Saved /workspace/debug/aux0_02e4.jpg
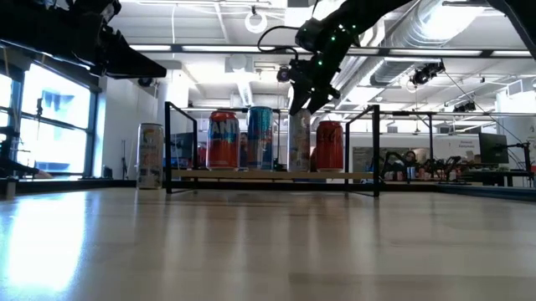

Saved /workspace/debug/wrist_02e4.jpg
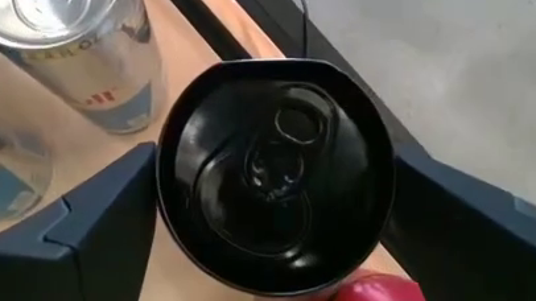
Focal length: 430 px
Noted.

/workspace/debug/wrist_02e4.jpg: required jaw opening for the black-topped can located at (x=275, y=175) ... 0.054 m.
